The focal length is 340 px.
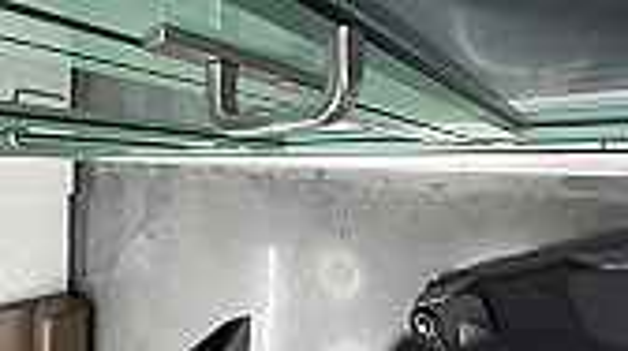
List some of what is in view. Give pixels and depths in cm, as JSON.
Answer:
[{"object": "door handle", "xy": [349, 84], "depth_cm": 18.6}, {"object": "ground", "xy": [196, 225], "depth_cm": 230.0}, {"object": "white strip", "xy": [282, 158], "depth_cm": 171.7}]

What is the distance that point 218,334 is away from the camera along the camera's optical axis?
0.14 metres

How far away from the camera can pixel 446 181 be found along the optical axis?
3.850 ft

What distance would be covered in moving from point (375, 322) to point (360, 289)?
0.14m

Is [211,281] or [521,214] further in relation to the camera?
[211,281]

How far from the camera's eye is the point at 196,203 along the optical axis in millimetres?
2295

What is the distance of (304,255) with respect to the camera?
1.64m

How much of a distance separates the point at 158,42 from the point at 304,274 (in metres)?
1.53

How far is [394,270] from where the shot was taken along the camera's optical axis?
4.335 feet

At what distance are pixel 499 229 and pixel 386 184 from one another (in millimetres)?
420

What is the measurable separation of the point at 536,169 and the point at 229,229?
160.9 centimetres

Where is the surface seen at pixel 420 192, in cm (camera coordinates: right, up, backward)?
(39.5, -6.2, -123.9)

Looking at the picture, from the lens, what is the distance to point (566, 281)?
0.76 meters

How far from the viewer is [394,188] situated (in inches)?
51.66

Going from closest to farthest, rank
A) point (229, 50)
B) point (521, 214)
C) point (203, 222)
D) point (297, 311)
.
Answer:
point (229, 50) → point (521, 214) → point (297, 311) → point (203, 222)

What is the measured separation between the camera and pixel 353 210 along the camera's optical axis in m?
1.44

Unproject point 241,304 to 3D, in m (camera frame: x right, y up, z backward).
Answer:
(-0.422, -0.761, -1.984)

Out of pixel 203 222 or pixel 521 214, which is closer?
pixel 521 214
